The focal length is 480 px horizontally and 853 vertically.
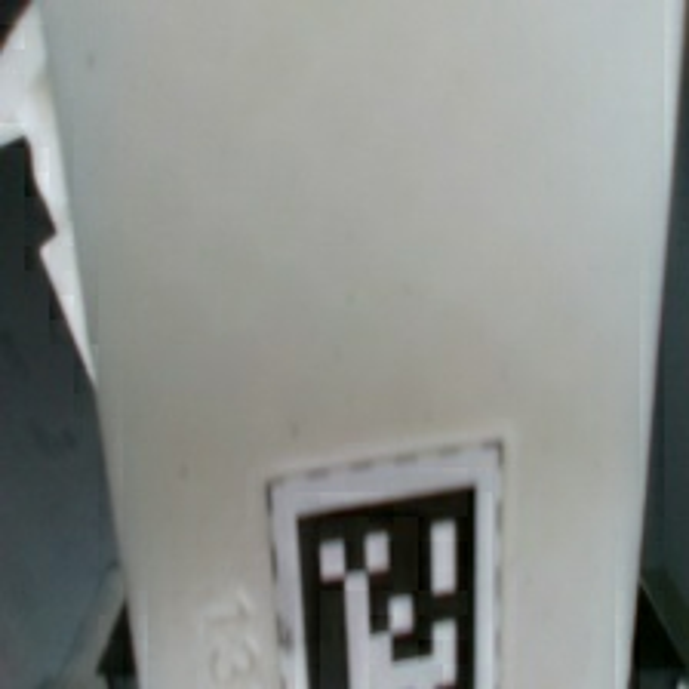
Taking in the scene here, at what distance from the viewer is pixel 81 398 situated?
0.729ft
